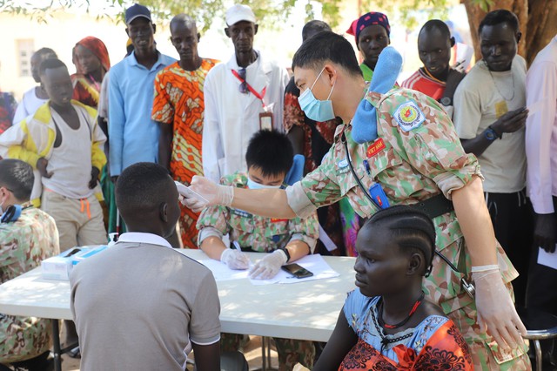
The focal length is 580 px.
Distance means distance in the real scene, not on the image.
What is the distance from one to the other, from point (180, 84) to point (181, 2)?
255 centimetres

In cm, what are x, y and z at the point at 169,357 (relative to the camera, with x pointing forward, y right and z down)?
(200, -38, 59)

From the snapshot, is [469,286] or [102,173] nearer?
[469,286]

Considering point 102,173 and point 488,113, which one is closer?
point 488,113

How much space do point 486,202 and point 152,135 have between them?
250 cm

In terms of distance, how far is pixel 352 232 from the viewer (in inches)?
154

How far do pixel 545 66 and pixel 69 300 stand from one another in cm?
275

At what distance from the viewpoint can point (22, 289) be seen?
2.73m

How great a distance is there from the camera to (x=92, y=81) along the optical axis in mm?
5227

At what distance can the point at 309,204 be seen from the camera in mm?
2506

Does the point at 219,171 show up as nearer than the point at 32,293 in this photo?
No

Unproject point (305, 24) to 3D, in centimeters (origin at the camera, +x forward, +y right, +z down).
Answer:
(436, 21, -121)

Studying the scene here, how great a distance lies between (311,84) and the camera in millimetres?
2193

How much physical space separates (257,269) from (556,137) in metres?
1.87

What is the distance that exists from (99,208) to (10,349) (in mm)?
1755

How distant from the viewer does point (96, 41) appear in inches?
210

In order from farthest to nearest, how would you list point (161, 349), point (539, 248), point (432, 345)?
point (539, 248) > point (161, 349) > point (432, 345)

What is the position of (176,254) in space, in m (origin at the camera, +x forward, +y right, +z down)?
(2.06, -0.36, 0.25)

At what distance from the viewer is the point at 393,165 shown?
195 centimetres

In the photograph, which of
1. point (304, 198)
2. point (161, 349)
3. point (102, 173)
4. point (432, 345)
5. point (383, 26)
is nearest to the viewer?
point (432, 345)

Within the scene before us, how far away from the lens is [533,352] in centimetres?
349

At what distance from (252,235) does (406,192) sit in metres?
1.56

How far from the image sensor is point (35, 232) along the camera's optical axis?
312cm
